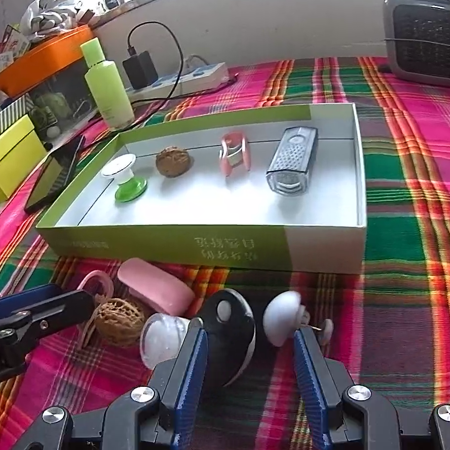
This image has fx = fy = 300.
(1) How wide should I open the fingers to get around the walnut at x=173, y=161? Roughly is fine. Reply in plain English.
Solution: Around 1 in, I'd say.
